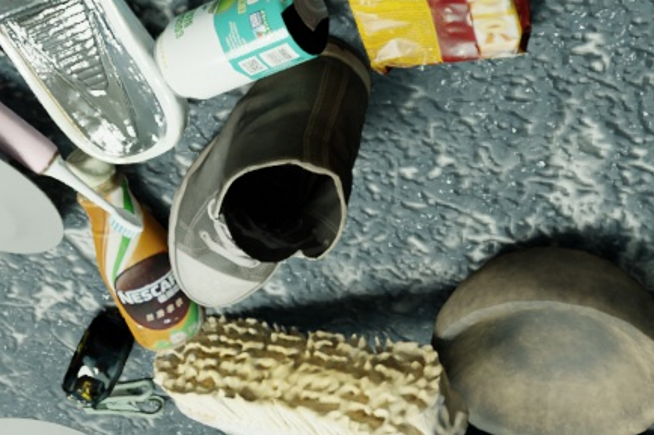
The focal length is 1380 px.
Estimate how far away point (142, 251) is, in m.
0.98
